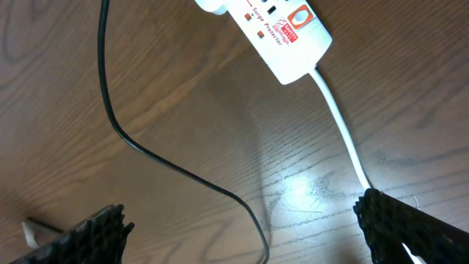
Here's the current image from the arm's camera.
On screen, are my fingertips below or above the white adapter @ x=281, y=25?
below
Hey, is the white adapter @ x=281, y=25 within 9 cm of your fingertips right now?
no
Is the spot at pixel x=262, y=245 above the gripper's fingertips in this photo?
no
